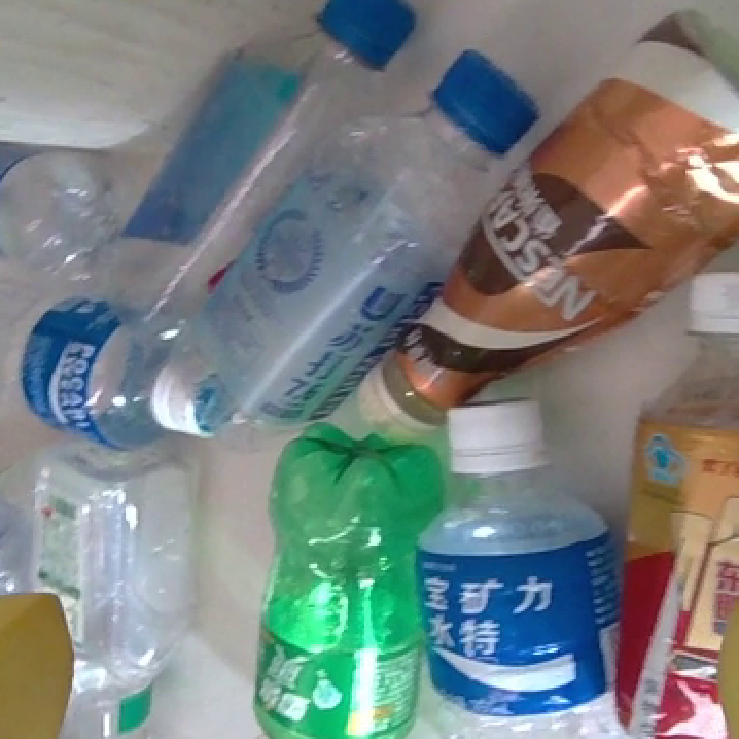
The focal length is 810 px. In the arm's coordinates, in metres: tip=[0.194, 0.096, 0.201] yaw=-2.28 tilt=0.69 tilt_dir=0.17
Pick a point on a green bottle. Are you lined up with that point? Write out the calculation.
Green bottle: pixel (340, 657)
Where the gripper would land if it went straight down: (678, 461)
Error right in the picture ≈ -0.109 m
Error up in the picture ≈ -0.079 m
Picture right, in the arm's axes = (cos(yaw), sin(yaw)) = (cos(-2.28), sin(-2.28)) = (-0.651, -0.759)
Picture up, in the arm's axes = (-sin(yaw), cos(yaw)) = (0.759, -0.651)
Move = error right × picture right + error up × picture up = -0.109 × (-0.651, -0.759) + (-0.079) × (0.759, -0.651) = (0.011, 0.134) m
Target = tip + move = (0.194, 0.096) + (0.011, 0.134) = (0.205, 0.230) m
Length of the move = √(0.011² + 0.134²) = 0.134 m
Lined up (within 0.02 m)? 0.134 ≥ 0.02, so no
